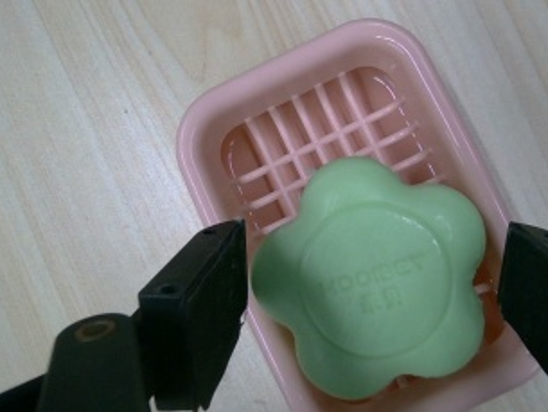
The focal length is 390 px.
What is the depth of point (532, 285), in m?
0.08
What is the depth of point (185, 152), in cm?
12.0
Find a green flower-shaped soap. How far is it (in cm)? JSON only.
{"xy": [363, 272], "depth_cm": 9.8}
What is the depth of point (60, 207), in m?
0.15
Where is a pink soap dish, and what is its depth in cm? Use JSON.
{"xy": [347, 98], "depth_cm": 13.5}
